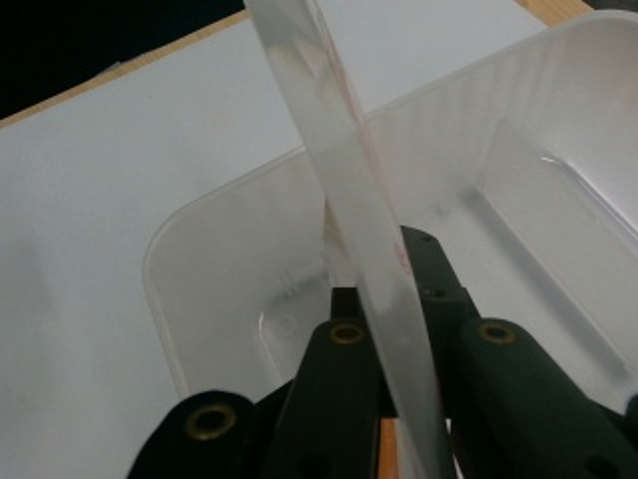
Find an open container and give the pixel. (Use "None" if it's out of view.) Answer: (573, 200)
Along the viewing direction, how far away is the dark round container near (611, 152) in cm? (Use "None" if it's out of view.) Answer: None
